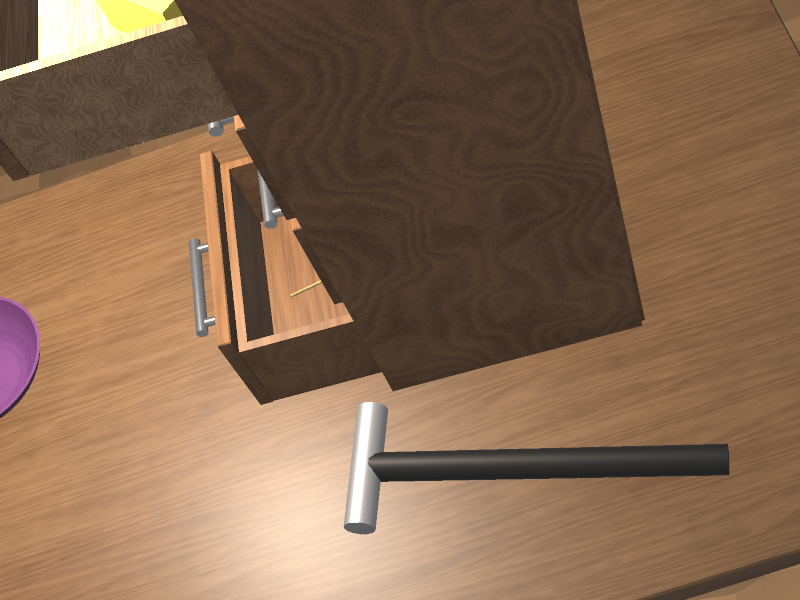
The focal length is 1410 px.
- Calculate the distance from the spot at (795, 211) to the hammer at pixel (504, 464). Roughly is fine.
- 1 foot
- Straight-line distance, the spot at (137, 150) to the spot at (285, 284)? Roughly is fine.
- 5 feet
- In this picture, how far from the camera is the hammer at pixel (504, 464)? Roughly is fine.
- 4 feet
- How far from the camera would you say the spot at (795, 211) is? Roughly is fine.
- 4 feet
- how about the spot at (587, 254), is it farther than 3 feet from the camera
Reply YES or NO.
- YES
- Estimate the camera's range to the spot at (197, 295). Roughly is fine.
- 4 feet
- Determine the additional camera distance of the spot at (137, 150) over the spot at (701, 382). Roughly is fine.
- 5 feet
